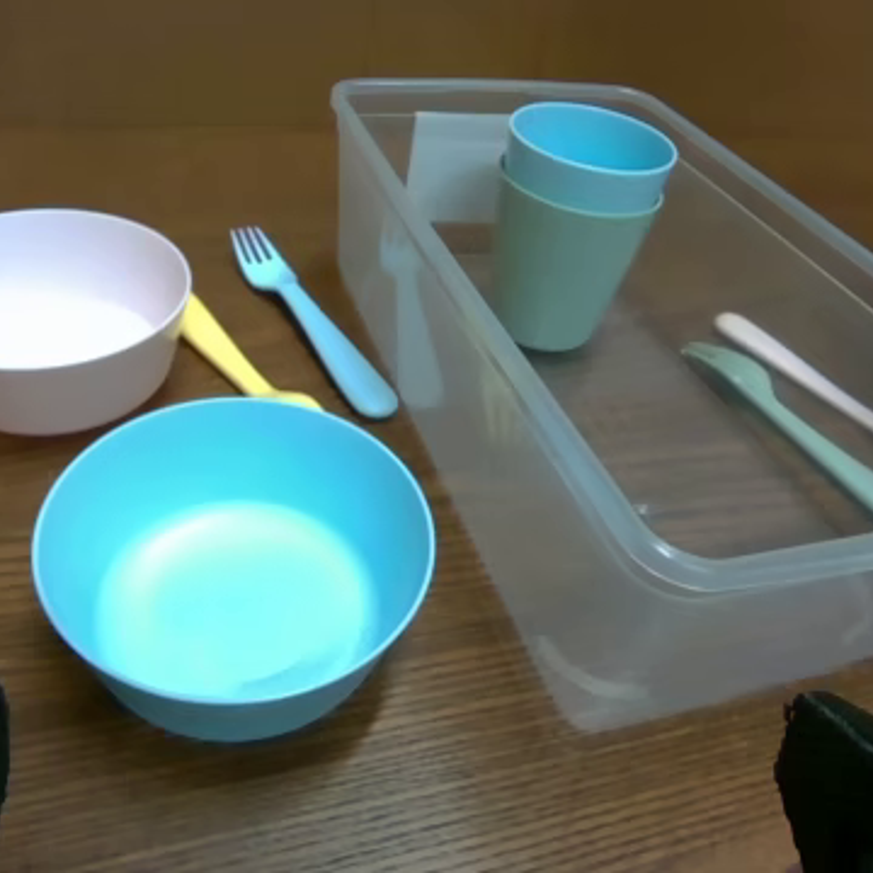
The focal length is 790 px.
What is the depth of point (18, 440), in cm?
31.8
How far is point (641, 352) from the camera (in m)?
0.423
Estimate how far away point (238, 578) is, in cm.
27.6
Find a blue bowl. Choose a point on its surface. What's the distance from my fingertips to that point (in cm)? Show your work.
Where the fingertips would meet: at (392, 717), depth ≈ 9.5 cm
Blue bowl: at (231, 558), depth ≈ 28.1 cm
Ahead = object depth − fingertip depth = 28.1 − 9.5 = 18.6 cm
Right of the fingertips ≈ -5.9 cm
Down from the fingertips ≈ 0.9 cm
Distance = √(ahead² + right² + down²) = √(18.6² + (-5.9)² + 0.9²) = 19.5 cm
